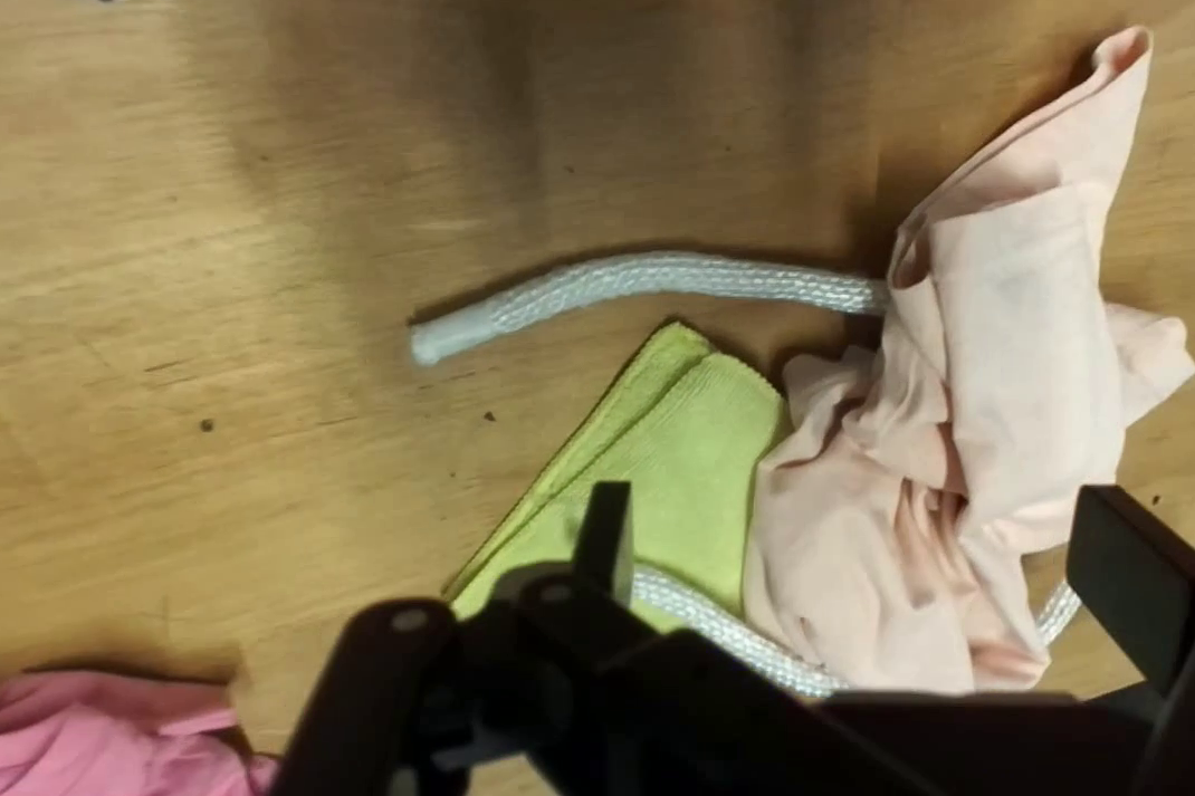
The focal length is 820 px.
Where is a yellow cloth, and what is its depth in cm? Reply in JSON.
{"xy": [679, 431], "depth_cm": 30.5}
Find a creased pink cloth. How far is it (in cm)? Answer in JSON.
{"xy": [962, 425], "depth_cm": 28.8}
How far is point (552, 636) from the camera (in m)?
0.10
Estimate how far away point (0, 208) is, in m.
0.23
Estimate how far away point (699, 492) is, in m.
0.32
